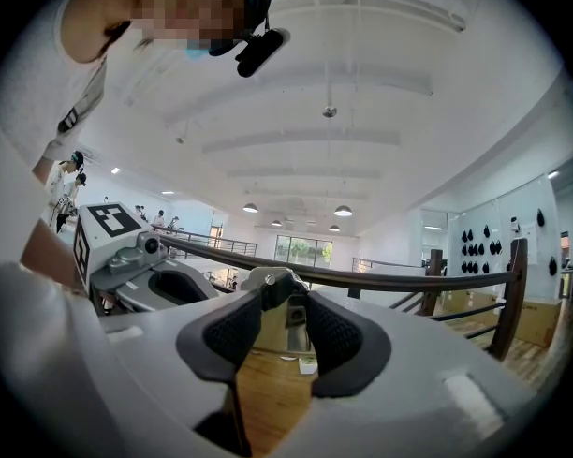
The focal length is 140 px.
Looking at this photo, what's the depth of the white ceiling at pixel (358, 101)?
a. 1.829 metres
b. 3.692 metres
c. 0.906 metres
a. 1.829 metres

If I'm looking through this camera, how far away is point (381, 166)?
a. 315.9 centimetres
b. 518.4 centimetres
a. 315.9 centimetres

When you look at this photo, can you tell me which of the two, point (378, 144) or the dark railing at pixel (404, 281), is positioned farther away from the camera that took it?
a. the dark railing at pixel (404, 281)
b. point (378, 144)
b. point (378, 144)

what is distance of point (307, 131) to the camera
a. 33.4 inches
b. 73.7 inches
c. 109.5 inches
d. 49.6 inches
c. 109.5 inches

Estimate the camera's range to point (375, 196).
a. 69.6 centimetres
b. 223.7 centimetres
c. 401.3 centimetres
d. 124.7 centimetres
c. 401.3 centimetres

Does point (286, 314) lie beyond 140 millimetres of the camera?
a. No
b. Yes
a. No

